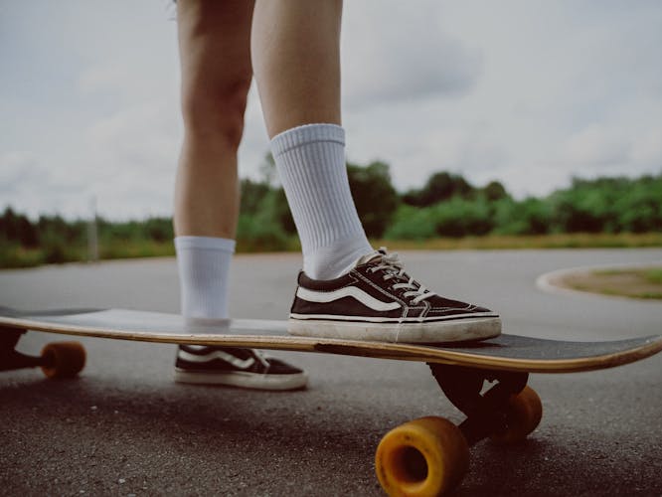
[INFO] the white crew sock at pixel x=320, y=198 z-depth: 105.5 cm
[INFO] greater camera distance (point x=201, y=268, the black sneaker at pixel x=384, y=307): point x=201, y=268
[INFO] estimated depth of the rubber sole at pixel x=399, y=329: 97.8 cm
[INFO] depth of the ribbed sock cuff at pixel x=306, y=137: 103.9 cm
[INFO] shallower of the skateboard truck at pixel x=478, y=402 and point x=207, y=149: the skateboard truck at pixel x=478, y=402
